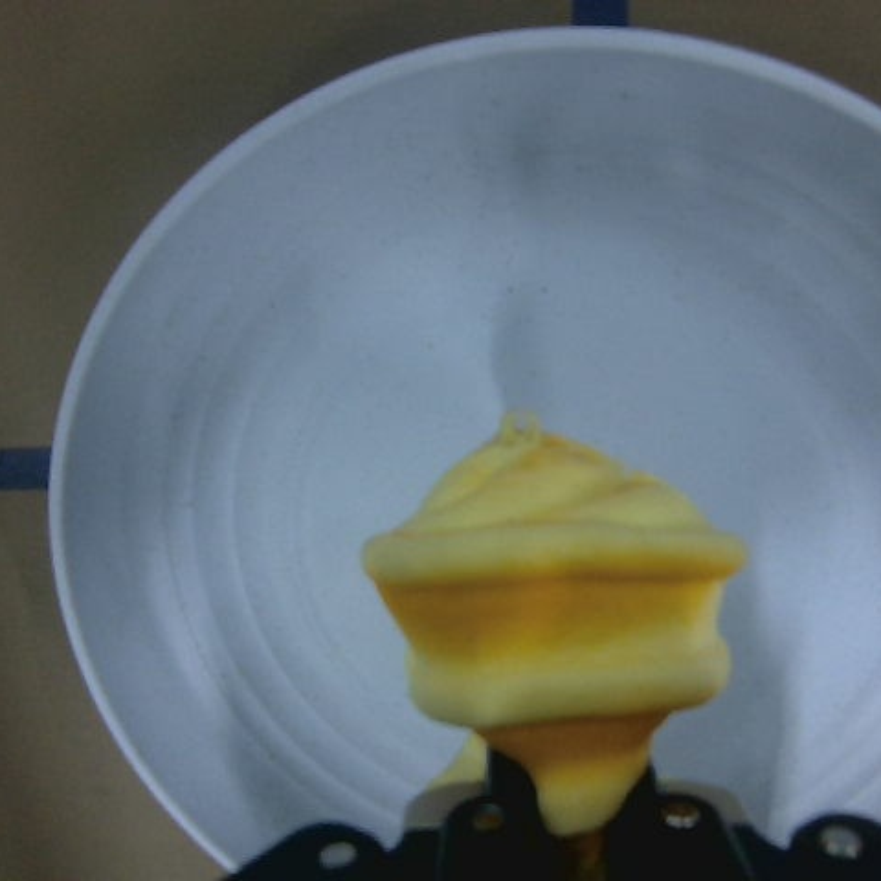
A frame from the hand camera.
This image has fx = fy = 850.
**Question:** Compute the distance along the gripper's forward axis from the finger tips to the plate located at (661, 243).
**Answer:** Depth-wise, along the approach, the plate located at (661, 243) lies in front of the fingers by 1.0 cm.

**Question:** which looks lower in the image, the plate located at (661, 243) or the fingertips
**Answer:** In the image, the fingertips appear lower than the plate located at (661, 243).

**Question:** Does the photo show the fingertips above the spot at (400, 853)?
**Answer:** Yes.

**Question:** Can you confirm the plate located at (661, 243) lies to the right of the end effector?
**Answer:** Yes

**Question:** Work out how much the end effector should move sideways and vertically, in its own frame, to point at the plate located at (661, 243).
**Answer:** The sideways and vertical offset from the gripper's axis to the plate located at (661, 243) is 1.9 cm to the right and 9.4 cm up.

